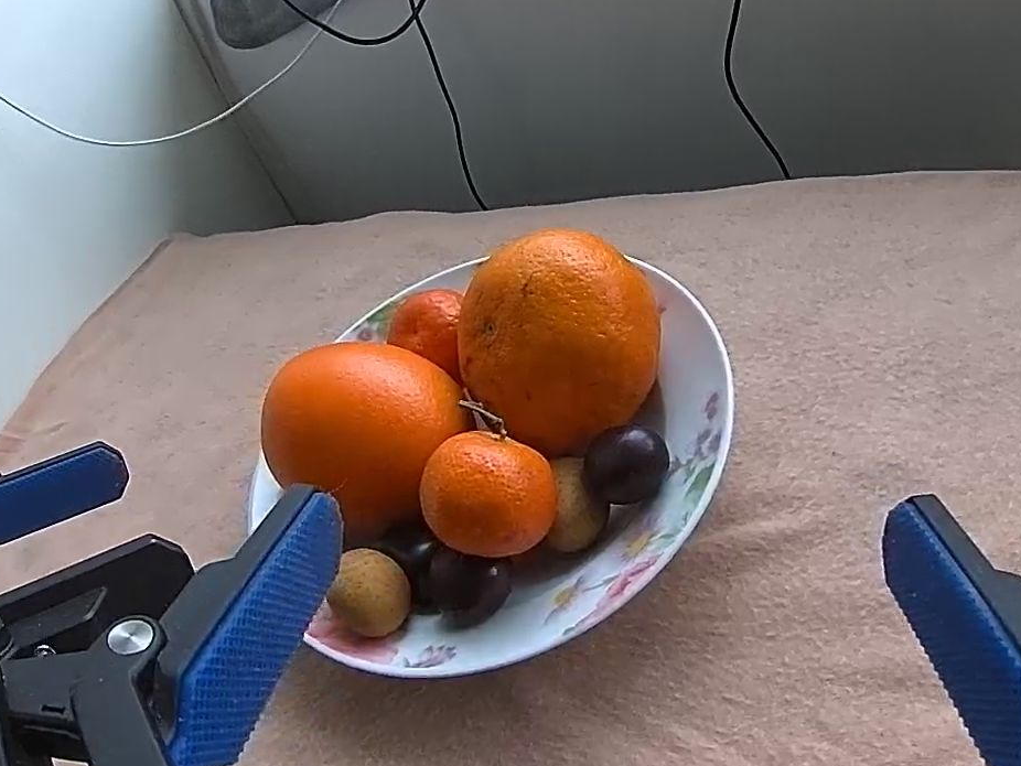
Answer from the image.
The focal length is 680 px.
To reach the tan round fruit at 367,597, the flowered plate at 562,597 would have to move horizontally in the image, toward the left.
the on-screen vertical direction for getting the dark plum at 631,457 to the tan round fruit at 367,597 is down
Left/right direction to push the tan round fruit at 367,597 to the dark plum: right.
